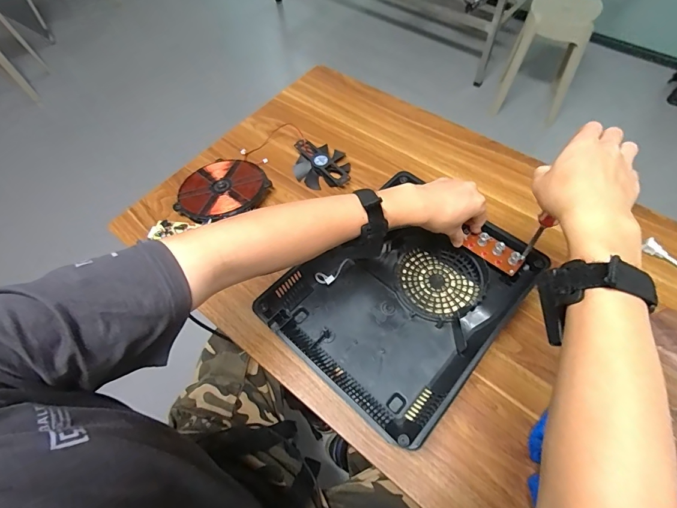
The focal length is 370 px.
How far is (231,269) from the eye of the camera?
0.365 meters

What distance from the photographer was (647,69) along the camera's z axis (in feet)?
6.481

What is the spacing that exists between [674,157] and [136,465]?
2.555 m

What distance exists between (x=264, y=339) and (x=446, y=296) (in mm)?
277

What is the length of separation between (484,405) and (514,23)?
2.161 metres

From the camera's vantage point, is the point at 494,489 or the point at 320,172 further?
the point at 320,172

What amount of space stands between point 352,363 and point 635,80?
96.22 inches

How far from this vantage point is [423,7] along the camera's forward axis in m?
2.038

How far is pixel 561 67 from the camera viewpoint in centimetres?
182.1

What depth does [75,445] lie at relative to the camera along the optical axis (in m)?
0.247

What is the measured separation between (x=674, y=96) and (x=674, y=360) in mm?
2140

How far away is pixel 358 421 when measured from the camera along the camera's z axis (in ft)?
1.589

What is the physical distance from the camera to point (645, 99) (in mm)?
1991

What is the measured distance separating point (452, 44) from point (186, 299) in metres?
2.264

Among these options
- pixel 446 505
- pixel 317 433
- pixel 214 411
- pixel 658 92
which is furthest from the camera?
pixel 658 92

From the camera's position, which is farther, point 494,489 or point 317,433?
point 317,433

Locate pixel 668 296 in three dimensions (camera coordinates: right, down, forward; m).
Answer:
(0.497, 0.065, 0.558)

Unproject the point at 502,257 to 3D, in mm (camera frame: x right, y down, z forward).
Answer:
(239, 5, 541)

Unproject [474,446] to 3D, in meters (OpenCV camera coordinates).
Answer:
(0.169, 0.239, 0.461)

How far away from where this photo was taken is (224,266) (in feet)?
1.175

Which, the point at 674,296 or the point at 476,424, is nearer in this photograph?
the point at 476,424

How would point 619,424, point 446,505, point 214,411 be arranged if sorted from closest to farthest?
1. point 619,424
2. point 446,505
3. point 214,411

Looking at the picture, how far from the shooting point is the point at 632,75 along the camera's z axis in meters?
2.011
